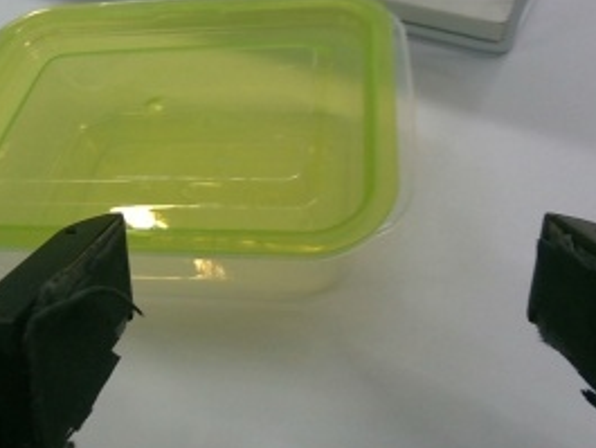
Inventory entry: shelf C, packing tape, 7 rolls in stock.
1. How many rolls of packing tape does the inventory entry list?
The entry lists 7 rolls of packing tape.
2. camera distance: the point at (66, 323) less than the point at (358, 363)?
yep
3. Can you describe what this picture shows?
A clear plastic container with a translucent lime-green lid sits on a white surface, with two dark gripper fingers at the lower sides and part of a pale object at the top edge.
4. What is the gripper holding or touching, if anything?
Nothing, the gripper is open
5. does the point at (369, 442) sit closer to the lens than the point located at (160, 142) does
yep
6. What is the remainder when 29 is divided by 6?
The remainder is 5.
